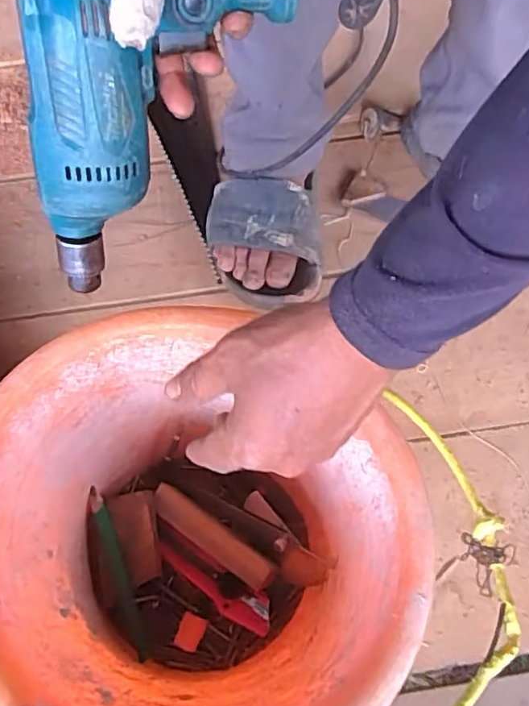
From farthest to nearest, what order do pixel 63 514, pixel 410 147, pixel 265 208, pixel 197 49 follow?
pixel 410 147 > pixel 265 208 > pixel 63 514 > pixel 197 49

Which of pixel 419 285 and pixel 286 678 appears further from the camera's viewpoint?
pixel 286 678

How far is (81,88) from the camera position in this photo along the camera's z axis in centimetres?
33.7

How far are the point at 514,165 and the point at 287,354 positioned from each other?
0.124 m

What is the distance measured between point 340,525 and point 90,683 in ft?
0.647

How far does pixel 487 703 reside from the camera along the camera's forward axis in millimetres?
469

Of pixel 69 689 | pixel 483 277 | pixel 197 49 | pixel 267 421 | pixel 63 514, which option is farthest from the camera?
pixel 63 514

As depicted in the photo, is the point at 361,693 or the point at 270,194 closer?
the point at 361,693

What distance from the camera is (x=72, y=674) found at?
352 millimetres

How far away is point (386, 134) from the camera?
72.7cm

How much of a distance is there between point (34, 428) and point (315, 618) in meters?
0.249

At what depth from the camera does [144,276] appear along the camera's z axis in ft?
2.098

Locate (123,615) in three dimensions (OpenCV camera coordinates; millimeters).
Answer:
(-111, 206, 457)

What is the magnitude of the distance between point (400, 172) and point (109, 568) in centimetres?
53.3

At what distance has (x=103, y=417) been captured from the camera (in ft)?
1.506

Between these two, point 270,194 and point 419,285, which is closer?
point 419,285

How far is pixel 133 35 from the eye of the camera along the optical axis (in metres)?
0.316

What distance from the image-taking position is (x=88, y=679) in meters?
0.355

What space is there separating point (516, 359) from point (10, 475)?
1.576 ft

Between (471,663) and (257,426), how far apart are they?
345mm

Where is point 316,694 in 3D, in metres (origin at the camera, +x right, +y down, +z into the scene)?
(0.030, 0.196, 0.333)

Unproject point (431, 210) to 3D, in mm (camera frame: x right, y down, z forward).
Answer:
(68, -58, 238)

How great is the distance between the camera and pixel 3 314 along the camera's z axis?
2.001 feet
